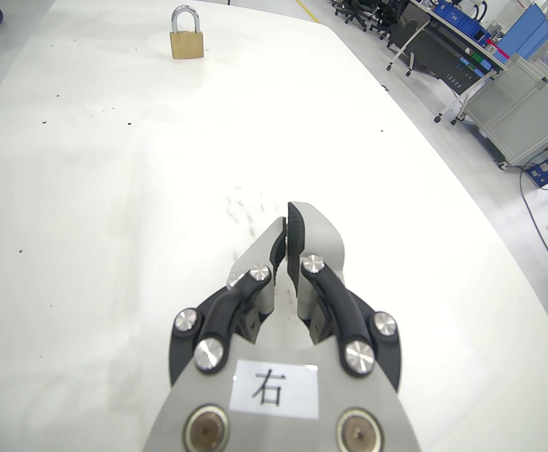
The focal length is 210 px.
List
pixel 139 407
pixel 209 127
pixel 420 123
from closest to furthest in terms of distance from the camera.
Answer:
pixel 139 407, pixel 209 127, pixel 420 123

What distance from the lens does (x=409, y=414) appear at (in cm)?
13.8

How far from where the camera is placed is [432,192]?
11.00 inches

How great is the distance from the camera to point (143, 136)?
20.5 centimetres

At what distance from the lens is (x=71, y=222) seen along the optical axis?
0.15m

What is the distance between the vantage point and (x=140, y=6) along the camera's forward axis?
14.22 inches

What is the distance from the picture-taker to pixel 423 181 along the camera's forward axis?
0.940ft

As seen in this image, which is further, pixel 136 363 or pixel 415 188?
pixel 415 188

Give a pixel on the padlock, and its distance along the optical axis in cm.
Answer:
(186, 39), 27.3 cm

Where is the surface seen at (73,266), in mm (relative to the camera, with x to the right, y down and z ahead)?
(-148, 37, 133)

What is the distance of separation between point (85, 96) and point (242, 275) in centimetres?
29.7

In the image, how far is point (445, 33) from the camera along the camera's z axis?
2105 mm

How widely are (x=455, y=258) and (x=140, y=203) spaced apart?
0.34 metres

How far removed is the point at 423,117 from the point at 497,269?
8.457ft

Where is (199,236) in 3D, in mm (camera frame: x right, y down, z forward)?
(-65, 18, 166)

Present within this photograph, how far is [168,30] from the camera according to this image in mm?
330

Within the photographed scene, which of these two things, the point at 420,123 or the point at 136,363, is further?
the point at 420,123

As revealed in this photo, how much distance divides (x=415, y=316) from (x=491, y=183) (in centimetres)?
261.6
